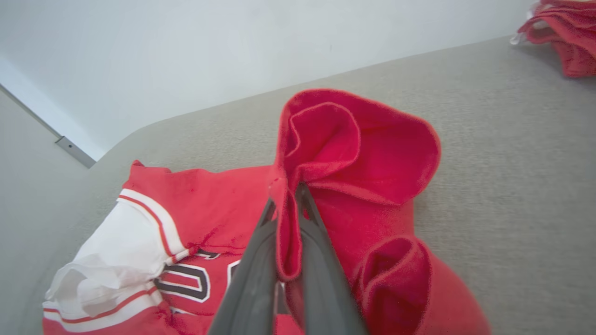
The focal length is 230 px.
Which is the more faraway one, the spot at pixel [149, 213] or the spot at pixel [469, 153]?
the spot at pixel [149, 213]

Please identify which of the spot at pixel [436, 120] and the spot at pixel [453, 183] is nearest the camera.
the spot at pixel [453, 183]

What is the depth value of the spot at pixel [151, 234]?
8.7 in

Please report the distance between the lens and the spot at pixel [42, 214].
31.5 in

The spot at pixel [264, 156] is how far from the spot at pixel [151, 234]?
5.5 in

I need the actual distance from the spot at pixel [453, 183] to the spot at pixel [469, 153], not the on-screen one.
1.2 in

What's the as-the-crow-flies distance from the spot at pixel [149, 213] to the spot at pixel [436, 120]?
11.8 in

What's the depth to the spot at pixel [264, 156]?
10.2 in

